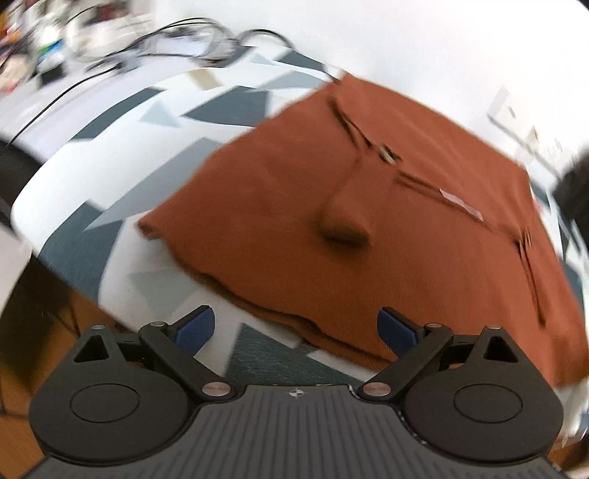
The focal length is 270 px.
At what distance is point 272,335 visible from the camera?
167 mm

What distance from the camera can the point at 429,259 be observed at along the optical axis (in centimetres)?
23.8

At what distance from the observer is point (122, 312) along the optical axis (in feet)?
0.500

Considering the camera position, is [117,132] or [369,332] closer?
[369,332]

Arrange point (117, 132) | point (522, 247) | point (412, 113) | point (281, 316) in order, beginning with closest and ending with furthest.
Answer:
1. point (281, 316)
2. point (117, 132)
3. point (522, 247)
4. point (412, 113)

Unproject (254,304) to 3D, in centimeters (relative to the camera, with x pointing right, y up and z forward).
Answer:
(-2.7, -3.8, 17.3)

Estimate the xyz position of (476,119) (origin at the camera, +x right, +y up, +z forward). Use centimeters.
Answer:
(40.8, 28.2, 47.5)

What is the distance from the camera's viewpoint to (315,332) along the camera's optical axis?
0.172 metres

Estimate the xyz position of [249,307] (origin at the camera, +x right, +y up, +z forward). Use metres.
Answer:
(-0.030, -0.040, 0.172)

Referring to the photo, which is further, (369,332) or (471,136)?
(471,136)

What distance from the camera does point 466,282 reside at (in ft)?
0.770

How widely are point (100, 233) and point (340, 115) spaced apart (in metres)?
0.319

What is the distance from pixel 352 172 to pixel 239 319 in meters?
0.185

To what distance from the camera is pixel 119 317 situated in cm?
15.0

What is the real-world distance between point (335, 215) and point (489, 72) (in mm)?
534

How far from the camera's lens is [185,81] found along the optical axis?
0.343 metres

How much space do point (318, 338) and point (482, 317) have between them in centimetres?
17.2

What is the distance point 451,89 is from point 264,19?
0.440 metres

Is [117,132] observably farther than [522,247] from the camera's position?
No

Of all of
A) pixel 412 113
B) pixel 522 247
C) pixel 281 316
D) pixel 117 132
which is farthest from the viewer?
pixel 412 113

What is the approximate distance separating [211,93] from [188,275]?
29.5 centimetres

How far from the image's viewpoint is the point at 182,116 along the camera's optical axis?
293mm

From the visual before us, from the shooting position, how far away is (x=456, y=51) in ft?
1.261
